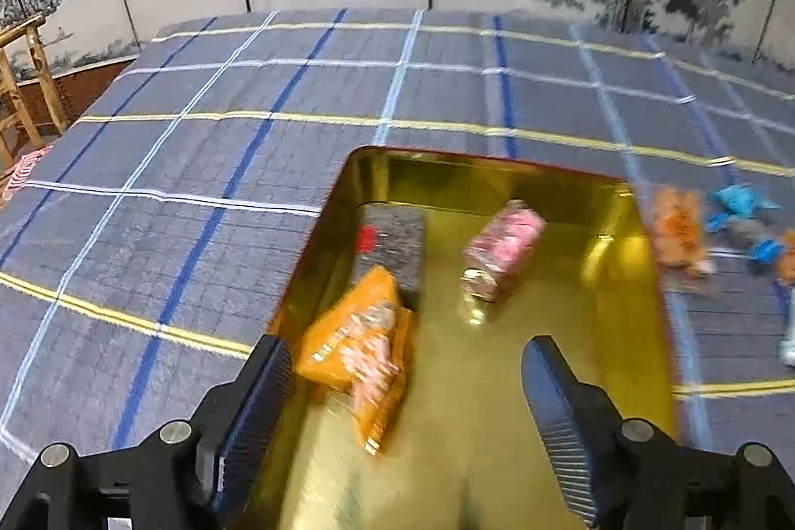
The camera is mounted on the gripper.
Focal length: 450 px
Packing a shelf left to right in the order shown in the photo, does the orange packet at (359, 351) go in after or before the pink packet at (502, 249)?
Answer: before
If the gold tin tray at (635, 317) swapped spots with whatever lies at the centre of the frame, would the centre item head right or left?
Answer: right
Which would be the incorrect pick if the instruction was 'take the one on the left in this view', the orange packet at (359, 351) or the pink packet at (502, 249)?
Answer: the pink packet
